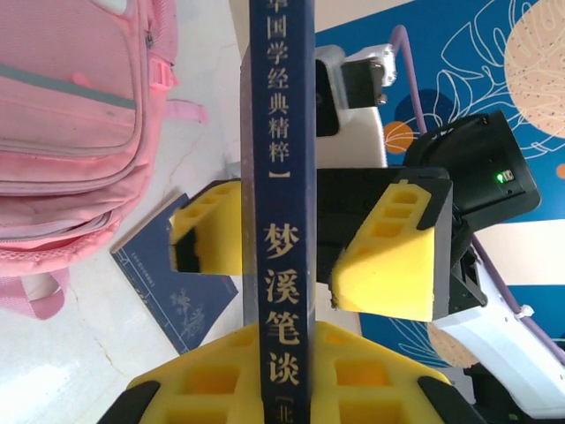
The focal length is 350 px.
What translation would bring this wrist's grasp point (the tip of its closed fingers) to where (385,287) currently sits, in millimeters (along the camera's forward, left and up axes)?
(22, -32, 10)

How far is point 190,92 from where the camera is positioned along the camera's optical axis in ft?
1.717

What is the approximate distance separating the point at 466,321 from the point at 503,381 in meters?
0.106

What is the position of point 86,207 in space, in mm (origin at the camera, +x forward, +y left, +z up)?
(282, 161, 4)

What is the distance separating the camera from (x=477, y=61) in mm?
585

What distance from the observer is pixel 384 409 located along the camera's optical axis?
5.9cm

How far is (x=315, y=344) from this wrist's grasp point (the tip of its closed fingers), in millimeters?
20

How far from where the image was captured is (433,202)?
0.131 m

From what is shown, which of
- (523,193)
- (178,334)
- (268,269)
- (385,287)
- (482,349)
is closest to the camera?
(268,269)

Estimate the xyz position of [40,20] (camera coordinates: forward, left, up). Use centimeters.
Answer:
(27.0, 19.1, 15.0)

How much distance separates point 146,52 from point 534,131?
0.608 m

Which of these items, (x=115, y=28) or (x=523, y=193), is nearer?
(x=523, y=193)

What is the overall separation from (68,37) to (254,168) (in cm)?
32.4

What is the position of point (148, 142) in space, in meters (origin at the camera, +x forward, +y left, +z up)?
(0.387, 0.150, 0.077)

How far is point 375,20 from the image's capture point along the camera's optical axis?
62.9 centimetres

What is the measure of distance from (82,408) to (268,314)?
374 mm

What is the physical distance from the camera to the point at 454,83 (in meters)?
0.607

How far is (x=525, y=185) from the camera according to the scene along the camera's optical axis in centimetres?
21.2

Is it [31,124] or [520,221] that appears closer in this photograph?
[31,124]

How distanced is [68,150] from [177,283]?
22.7 centimetres

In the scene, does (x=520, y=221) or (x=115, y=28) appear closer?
(x=115, y=28)

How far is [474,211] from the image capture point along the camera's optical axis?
0.778 feet

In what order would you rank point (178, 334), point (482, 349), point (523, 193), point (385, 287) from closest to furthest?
point (385, 287) < point (523, 193) < point (482, 349) < point (178, 334)

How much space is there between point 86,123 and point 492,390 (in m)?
0.498

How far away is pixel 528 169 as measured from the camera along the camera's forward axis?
0.206 m

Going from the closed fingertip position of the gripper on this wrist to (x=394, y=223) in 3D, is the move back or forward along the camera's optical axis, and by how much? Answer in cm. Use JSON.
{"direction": "forward", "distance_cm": 3.3}

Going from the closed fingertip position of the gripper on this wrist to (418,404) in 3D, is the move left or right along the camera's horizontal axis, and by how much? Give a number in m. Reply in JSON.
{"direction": "right", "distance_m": 0.021}
